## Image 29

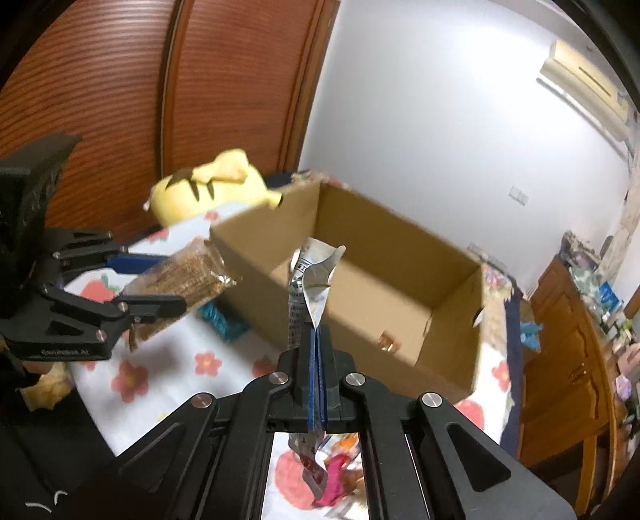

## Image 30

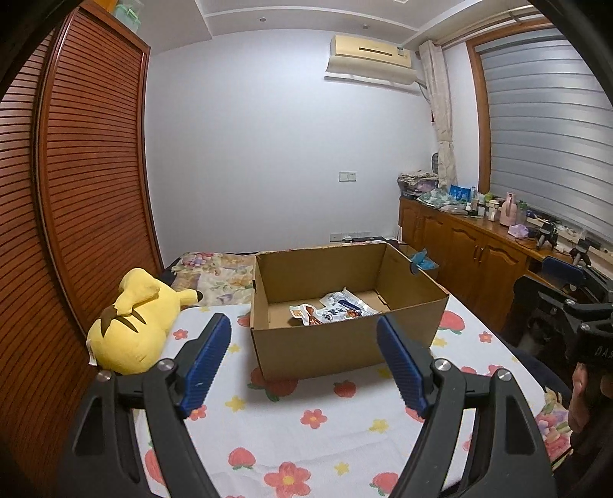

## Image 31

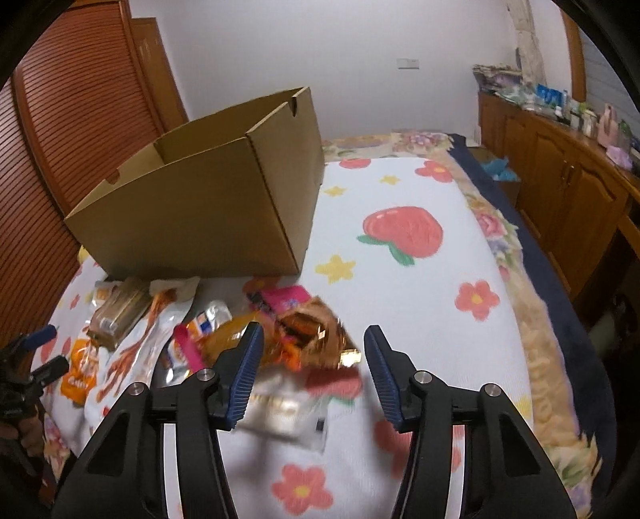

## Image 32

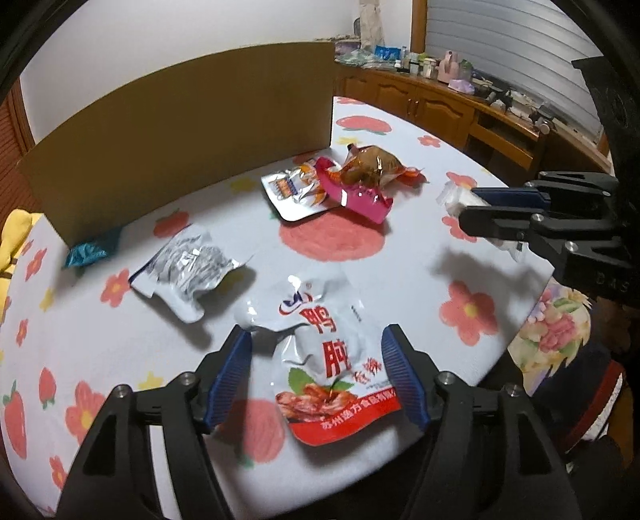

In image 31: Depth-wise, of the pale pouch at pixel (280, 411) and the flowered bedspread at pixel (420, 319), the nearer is the pale pouch.
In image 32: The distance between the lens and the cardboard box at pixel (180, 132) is 15.4 cm.
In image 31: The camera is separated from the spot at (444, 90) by 138.2 cm.
